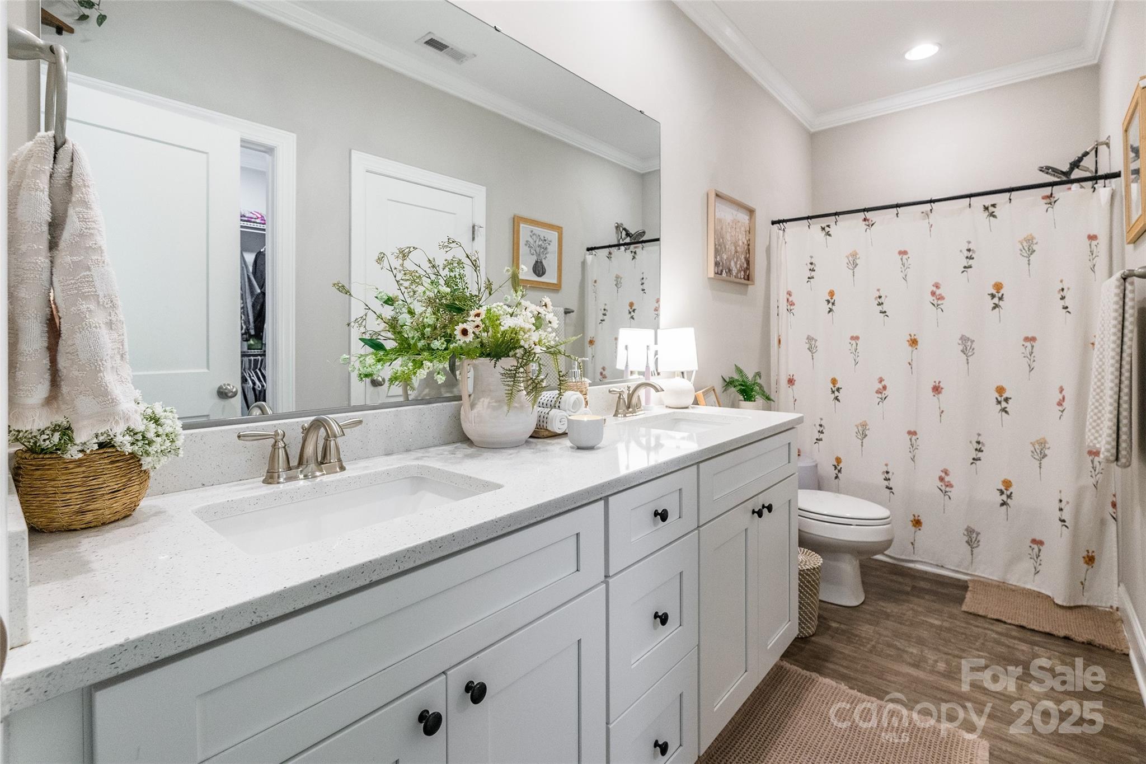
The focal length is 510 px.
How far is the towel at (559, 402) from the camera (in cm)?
156.9
